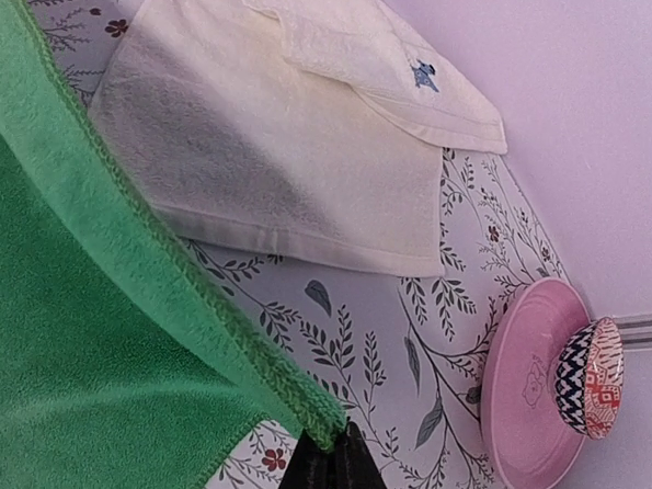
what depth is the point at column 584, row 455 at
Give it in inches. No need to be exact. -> 11 in, roughly.
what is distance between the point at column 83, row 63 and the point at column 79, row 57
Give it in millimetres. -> They're about 6 mm apart.
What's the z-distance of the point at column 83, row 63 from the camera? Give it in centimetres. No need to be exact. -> Around 17 cm.
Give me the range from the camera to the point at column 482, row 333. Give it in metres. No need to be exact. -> The point at column 482, row 333 sits about 0.27 m away.
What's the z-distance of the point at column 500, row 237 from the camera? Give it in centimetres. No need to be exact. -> 31 cm.
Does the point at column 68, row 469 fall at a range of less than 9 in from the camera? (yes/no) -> yes
